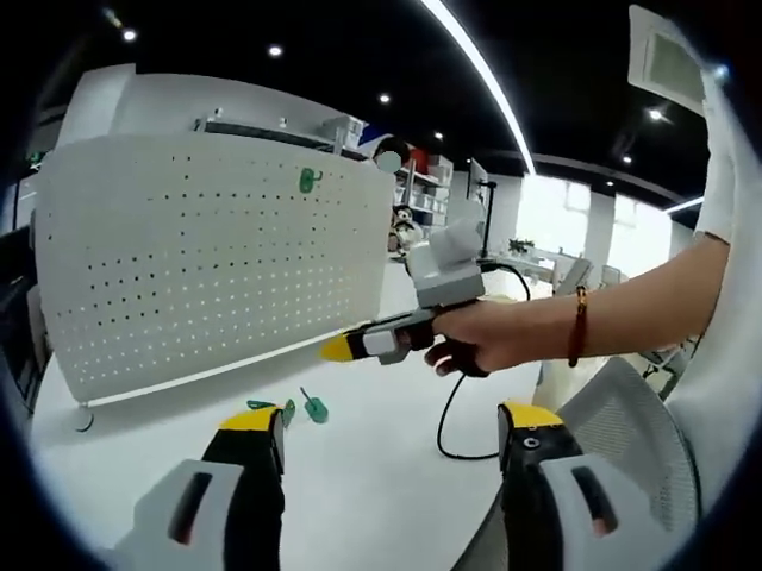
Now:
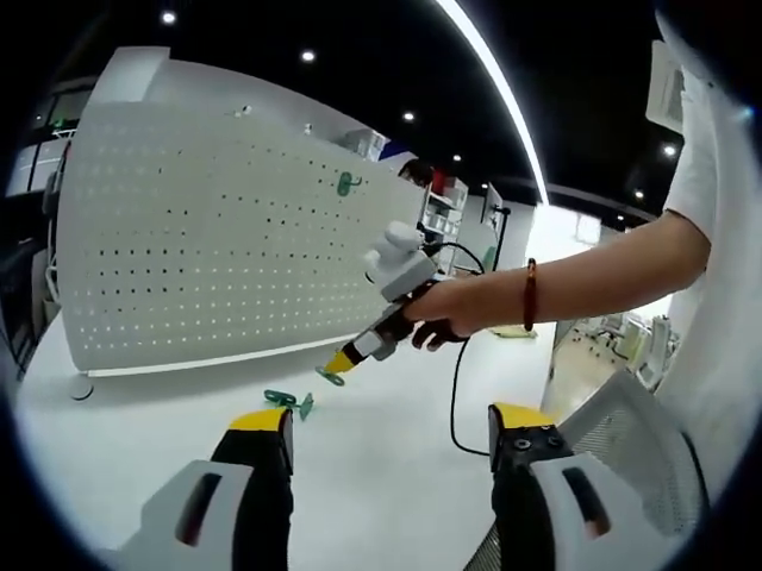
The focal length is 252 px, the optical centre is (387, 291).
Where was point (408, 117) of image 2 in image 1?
[384, 99]
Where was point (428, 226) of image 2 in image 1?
[414, 206]
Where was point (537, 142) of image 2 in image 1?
[520, 116]
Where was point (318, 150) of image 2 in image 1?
[275, 151]
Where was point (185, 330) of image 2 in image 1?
[170, 348]
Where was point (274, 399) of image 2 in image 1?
[260, 407]
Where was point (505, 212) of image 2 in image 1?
[491, 186]
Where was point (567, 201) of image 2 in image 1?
[554, 170]
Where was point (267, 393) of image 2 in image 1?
[250, 403]
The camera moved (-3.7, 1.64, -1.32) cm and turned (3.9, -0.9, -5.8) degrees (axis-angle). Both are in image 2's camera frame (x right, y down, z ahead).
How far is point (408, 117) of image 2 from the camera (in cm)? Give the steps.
Same point in image 1: (384, 99)
Lens distortion: too large to triangulate
Depth ~ 312.6 cm
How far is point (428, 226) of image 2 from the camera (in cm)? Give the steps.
Same point in image 1: (414, 206)
Lens distortion: small
With the camera's turn undone = (414, 206) rotated by (-3.9, 0.9, 5.8) degrees = (425, 228)
Parallax in x = 425 - 428 = -3 px, too small to triangulate
Depth ~ 399.5 cm
